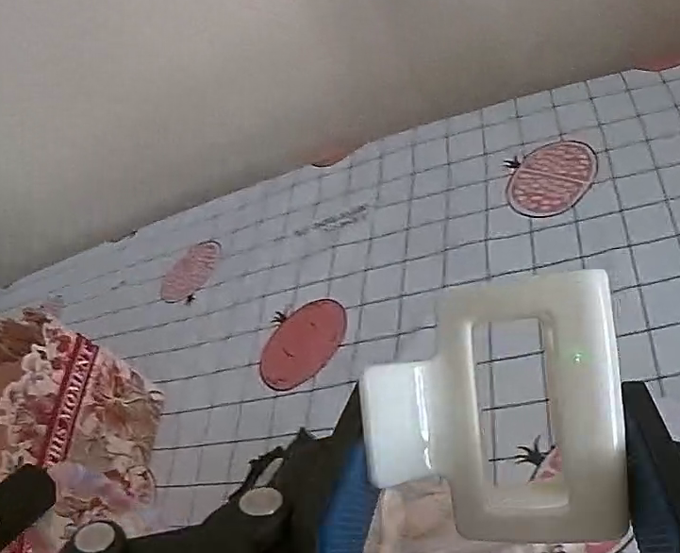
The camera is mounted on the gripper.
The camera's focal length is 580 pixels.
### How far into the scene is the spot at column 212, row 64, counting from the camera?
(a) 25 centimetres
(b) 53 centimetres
b

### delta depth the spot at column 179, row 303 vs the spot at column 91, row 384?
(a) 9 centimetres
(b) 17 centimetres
b

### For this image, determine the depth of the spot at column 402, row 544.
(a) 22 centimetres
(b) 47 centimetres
a

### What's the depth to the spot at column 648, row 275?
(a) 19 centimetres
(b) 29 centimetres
b

